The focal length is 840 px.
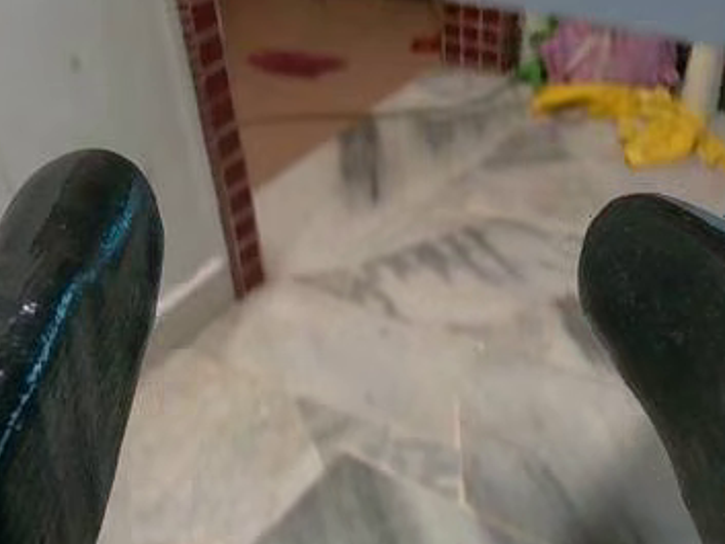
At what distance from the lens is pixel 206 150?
1135 mm

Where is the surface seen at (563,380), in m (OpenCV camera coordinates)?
(0.264, 0.141, 1.136)

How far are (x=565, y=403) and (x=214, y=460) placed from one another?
17.76 inches

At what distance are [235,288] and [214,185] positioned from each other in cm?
18.3

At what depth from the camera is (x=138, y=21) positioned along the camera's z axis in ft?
3.209

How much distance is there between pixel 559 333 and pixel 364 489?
0.368 metres

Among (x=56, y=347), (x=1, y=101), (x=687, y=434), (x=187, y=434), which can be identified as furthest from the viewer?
(x=187, y=434)

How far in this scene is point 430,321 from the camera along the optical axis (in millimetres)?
1238

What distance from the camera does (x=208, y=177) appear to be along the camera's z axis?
1163mm

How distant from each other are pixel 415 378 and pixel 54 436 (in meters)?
1.101

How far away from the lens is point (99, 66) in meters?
0.961

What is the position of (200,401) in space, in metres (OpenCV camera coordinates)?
(-0.220, 0.173, 1.149)

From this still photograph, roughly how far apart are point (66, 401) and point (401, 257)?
128.8 cm

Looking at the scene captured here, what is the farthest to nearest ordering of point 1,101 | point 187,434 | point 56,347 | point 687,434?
1. point 187,434
2. point 1,101
3. point 687,434
4. point 56,347

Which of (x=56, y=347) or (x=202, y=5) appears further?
(x=202, y=5)

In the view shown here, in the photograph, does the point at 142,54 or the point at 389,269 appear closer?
the point at 142,54

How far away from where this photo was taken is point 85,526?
0.252ft

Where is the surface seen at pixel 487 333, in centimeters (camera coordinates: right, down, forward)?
(17.6, 8.5, 121.2)

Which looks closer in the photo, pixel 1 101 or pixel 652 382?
pixel 652 382

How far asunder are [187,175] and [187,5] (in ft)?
0.772

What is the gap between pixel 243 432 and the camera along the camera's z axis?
110.4 cm

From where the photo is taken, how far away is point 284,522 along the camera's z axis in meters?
1.000

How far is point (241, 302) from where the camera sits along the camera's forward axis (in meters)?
1.296
